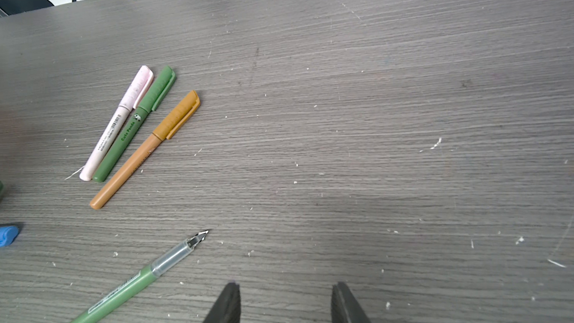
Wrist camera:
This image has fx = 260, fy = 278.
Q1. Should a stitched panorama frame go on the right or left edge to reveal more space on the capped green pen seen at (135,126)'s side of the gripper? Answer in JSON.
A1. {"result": "left"}

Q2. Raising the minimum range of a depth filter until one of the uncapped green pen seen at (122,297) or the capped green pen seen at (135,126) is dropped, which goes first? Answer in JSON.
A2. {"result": "the uncapped green pen"}

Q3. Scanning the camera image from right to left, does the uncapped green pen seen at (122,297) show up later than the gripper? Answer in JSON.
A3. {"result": "yes"}

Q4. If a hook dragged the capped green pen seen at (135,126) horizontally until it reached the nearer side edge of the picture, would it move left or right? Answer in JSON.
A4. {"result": "left"}

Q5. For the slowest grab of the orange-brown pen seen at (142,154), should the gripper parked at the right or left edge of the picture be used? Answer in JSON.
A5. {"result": "right"}

